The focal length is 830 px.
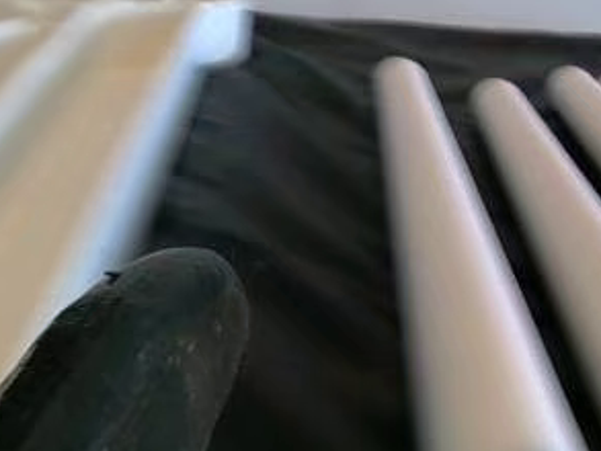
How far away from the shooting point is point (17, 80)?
1.133ft

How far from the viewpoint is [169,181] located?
327 mm

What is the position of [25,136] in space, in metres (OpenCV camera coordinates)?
(-0.098, -0.033, 0.317)

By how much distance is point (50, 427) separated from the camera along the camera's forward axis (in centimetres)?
6.4

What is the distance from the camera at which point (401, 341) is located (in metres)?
0.245

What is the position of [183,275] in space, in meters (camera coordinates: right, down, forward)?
(-0.012, 0.005, 0.088)

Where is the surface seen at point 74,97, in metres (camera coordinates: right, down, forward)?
(-0.092, -0.054, 0.360)

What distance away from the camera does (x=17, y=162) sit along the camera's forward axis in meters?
0.305

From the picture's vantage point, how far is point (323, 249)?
28.6cm

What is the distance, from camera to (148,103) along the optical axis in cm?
33.2

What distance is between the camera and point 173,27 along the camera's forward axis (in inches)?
16.86

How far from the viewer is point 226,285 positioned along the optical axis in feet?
0.313
